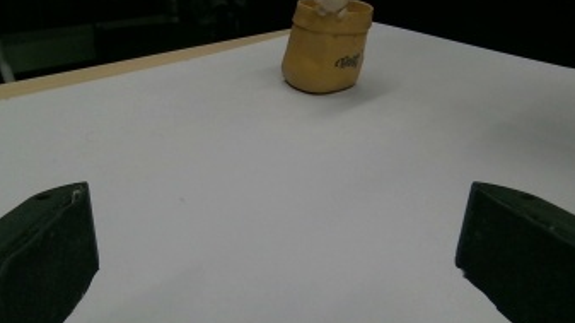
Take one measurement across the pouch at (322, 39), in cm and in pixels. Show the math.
Actual span ≈ 7.4 cm
Edge pixels: (291, 32), (364, 50)
Span in pixels = √((364 - 291)² + (50 - 32)²) = 75 px
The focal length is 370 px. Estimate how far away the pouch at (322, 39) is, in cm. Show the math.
Distance = focal length · actual span / span in pixels = 370 · 7.4 / 75 = 36.5 cm
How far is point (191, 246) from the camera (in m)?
0.20
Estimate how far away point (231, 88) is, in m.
0.38
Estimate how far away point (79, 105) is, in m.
0.34
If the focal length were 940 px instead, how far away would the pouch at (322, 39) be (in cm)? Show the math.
Distance = focal length · actual span / span in pixels = 940 · 7.4 / 75 = 92.7 cm
